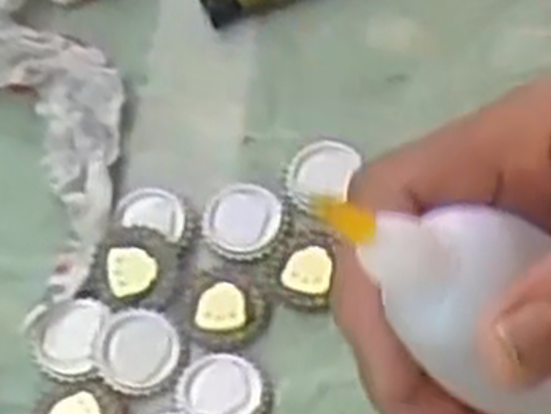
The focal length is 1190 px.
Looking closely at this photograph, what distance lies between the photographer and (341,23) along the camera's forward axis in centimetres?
43.8

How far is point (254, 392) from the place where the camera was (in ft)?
1.212

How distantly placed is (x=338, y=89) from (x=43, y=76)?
10.1 centimetres

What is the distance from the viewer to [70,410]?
373 millimetres

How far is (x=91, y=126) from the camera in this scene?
0.419 m

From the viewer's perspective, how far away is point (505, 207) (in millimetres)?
277

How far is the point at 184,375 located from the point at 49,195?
0.083 meters

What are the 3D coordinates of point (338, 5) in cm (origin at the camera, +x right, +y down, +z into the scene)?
(2.3, -7.3, 44.0)

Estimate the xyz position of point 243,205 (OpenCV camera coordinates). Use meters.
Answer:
(-0.011, 0.000, 0.402)

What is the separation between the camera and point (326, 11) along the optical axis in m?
0.439

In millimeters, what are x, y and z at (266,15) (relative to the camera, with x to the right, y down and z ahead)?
(-2, -68, 437)

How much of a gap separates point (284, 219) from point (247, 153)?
3.1 cm

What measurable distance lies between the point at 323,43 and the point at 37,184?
11.1 centimetres

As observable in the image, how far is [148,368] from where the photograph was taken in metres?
0.377

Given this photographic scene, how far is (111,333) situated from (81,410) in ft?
0.086

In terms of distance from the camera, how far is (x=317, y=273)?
384 mm

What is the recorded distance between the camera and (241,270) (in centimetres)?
39.4
